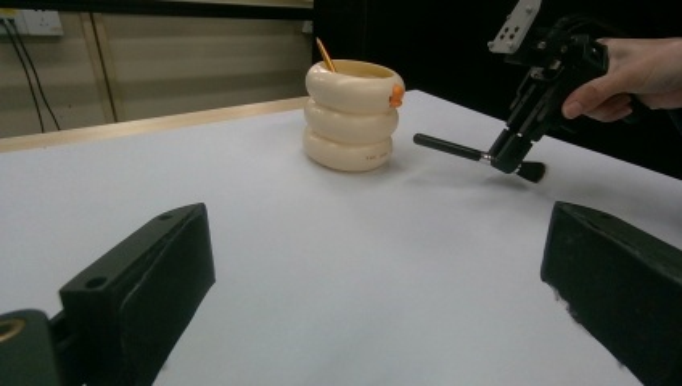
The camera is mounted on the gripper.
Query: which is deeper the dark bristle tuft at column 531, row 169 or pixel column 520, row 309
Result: The dark bristle tuft at column 531, row 169.
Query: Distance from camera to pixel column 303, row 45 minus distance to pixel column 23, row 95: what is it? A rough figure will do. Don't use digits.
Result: Twenty-eight inches.
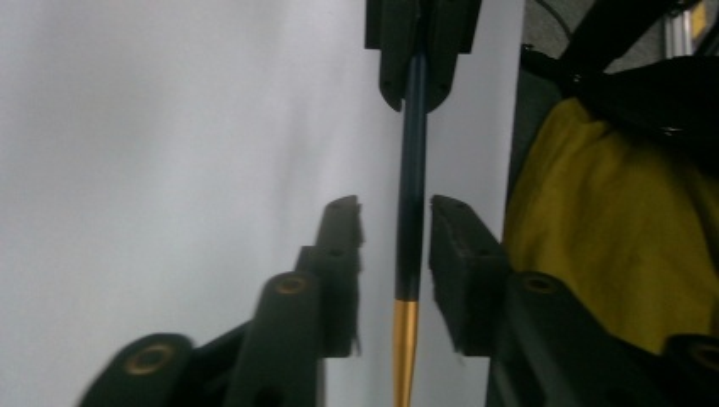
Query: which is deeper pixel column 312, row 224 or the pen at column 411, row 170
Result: Pixel column 312, row 224.
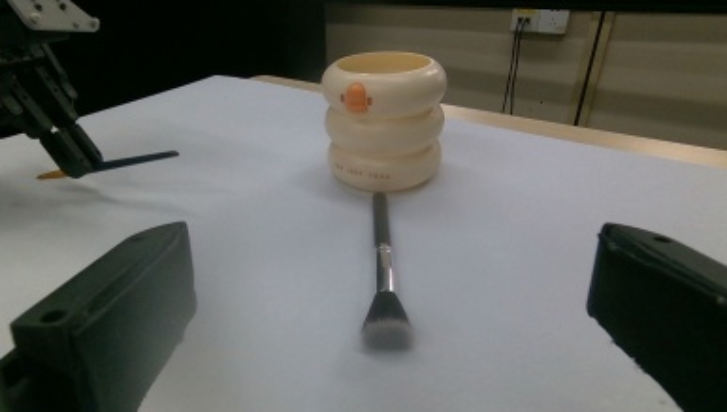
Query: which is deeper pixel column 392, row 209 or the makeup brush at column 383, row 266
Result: Pixel column 392, row 209.
